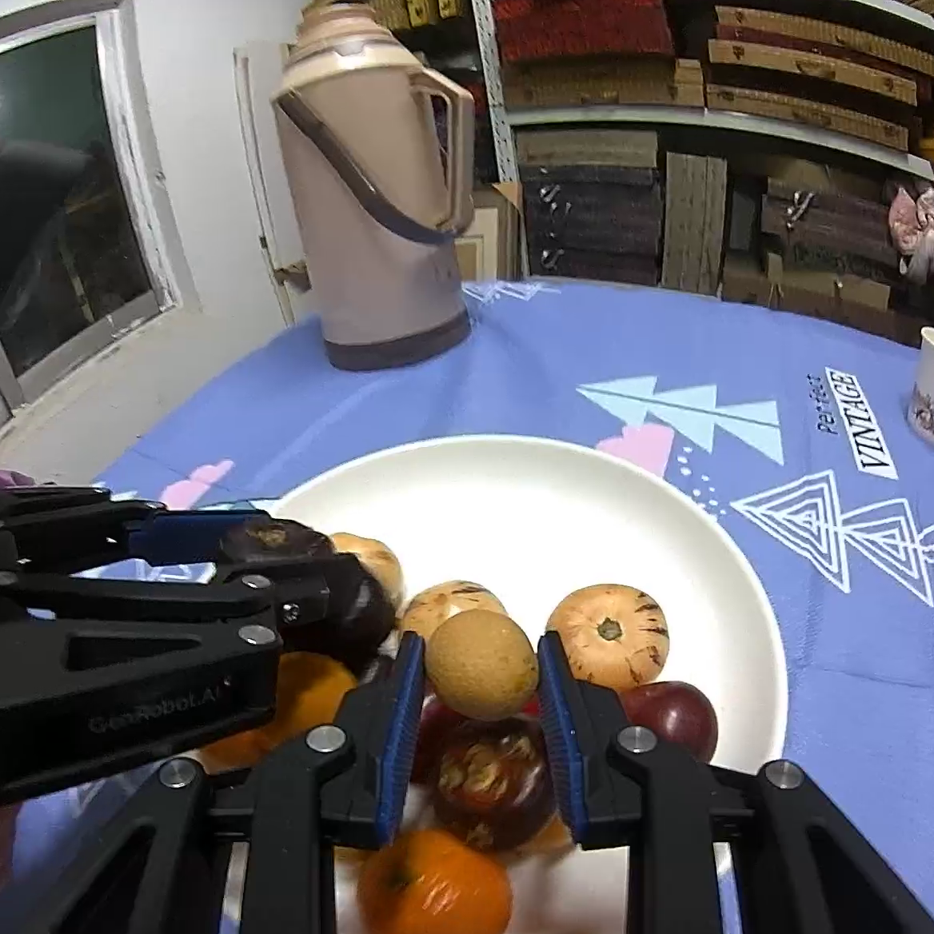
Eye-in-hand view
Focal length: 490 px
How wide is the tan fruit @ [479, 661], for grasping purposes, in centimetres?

2.5 centimetres

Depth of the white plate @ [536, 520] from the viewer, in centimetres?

25.1 centimetres

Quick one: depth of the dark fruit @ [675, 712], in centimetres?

13.3 centimetres

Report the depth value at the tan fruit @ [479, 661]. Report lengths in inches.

4.3 inches

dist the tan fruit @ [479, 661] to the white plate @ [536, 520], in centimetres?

14.9 centimetres

